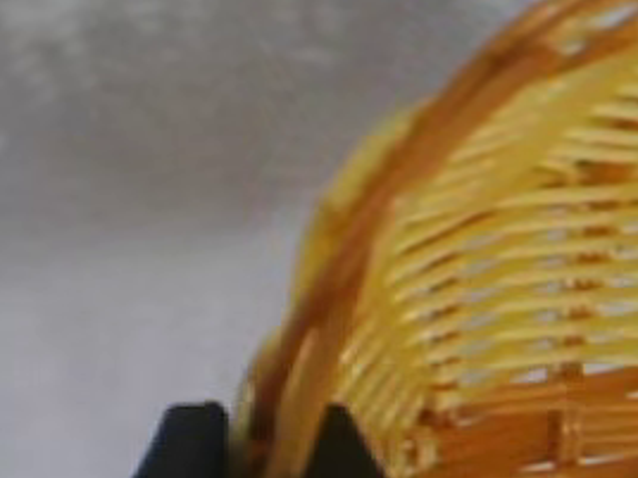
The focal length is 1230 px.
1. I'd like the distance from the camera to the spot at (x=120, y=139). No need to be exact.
From the viewpoint of this photo, the spot at (x=120, y=139) is 0.24 m away.
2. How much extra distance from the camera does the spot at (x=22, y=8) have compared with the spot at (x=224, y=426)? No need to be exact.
The additional distance from the camera to the spot at (x=22, y=8), beyond the spot at (x=224, y=426), is 0.11 m.
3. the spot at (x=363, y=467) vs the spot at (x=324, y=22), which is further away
As for the spot at (x=363, y=467) and the spot at (x=324, y=22), the farther away is the spot at (x=324, y=22).
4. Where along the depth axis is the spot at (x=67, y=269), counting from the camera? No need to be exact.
Looking through the camera, the spot at (x=67, y=269) is about 0.24 m away.
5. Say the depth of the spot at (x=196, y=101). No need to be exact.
Relative to the camera, the spot at (x=196, y=101) sits at a depth of 0.24 m.
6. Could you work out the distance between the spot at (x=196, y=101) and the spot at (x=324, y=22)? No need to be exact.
The straight-line distance between the spot at (x=196, y=101) and the spot at (x=324, y=22) is 0.03 m.
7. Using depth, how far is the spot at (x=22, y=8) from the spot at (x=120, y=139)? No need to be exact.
The Euclidean distance from the spot at (x=22, y=8) to the spot at (x=120, y=139) measures 0.03 m.
